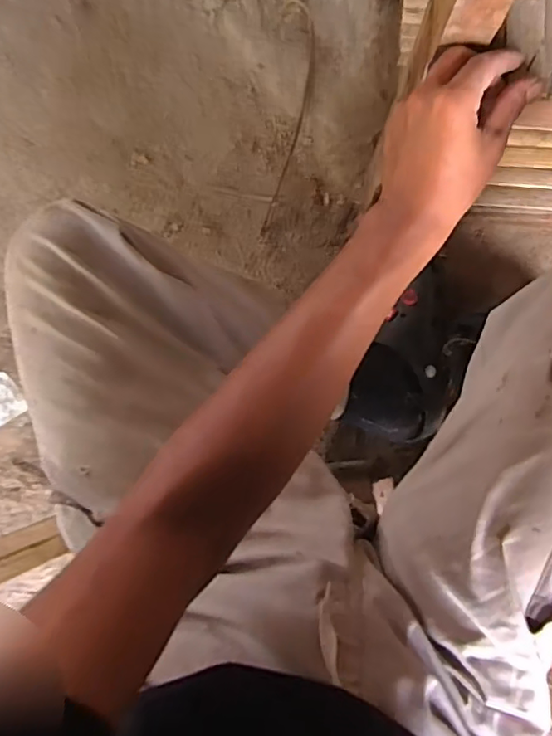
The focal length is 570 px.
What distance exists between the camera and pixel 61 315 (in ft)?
1.781

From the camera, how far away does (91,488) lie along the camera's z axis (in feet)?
1.734

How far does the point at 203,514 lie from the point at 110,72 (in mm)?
738

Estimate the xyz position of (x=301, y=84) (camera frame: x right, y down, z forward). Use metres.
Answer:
(0.037, -0.418, 0.776)

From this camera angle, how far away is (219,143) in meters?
0.820

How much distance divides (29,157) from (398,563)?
741 mm

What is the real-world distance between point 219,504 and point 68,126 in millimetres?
698

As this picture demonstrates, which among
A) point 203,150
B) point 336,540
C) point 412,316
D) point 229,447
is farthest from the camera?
point 203,150

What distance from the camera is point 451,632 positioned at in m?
0.470

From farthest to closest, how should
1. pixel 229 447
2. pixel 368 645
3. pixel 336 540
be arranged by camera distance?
pixel 336 540 → pixel 368 645 → pixel 229 447

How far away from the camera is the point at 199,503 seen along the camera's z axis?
34.7 centimetres

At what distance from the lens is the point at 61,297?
0.545 m

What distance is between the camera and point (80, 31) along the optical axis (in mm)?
837

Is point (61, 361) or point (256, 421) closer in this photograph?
point (256, 421)

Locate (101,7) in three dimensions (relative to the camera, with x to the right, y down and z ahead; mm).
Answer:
(-264, -554, 834)

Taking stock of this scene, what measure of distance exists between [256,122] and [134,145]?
7.17 inches

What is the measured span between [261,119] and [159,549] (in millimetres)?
658

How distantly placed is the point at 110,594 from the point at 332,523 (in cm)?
23.7

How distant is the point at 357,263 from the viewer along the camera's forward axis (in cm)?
36.4

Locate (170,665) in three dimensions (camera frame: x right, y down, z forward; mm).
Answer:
(-60, 180, 416)

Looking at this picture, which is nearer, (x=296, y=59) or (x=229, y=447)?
(x=229, y=447)

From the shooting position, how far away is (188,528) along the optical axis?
34.6 cm

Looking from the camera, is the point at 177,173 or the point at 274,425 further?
the point at 177,173
